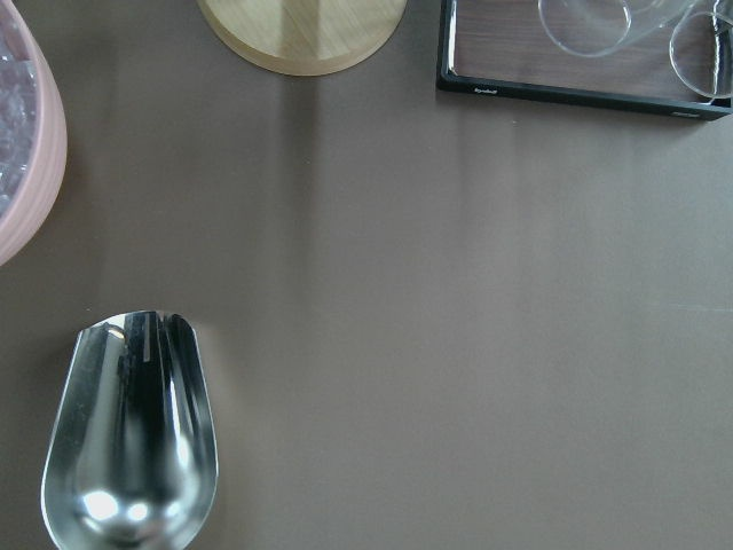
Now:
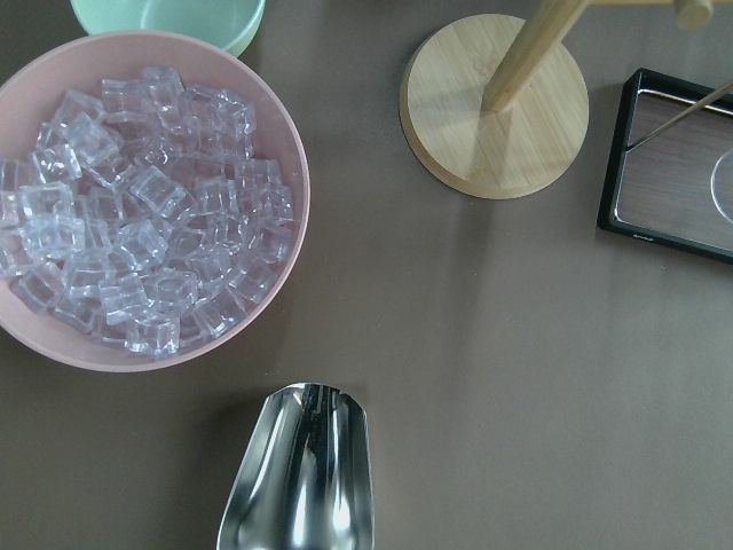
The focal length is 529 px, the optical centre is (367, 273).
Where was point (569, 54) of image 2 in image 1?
out of view
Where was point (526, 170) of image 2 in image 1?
[345, 35]
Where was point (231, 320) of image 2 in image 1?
out of view
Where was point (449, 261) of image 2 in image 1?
[276, 153]
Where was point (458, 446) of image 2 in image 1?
[316, 351]
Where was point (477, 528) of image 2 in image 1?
[348, 433]
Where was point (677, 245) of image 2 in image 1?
[525, 94]
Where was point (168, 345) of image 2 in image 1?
out of view
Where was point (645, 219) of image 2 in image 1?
[487, 71]
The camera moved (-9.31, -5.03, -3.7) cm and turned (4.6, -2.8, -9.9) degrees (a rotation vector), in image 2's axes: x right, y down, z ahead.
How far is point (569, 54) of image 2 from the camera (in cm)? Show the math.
In image 1: out of view, so can't triangulate
Estimated depth ≈ 41.5 cm
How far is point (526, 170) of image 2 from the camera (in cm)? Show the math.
In image 1: (345, 35)
Lens distortion: small
With the camera's turn undone = (345, 35) rotated by (-4.6, 2.8, 9.9) degrees = (407, 86)
Disparity in x = 407 - 526 = -119 px
Pixels from centre = 407 - 367 = 40 px
Depth = (focal length × move right - pixels from centre × move ahead) / disparity = (529 × (-9.31) - 40 × (-3.7)) / (-119) = (-4924.99 - (-148)) / (-119) = -4776.99 / (-119) = 40.1 cm
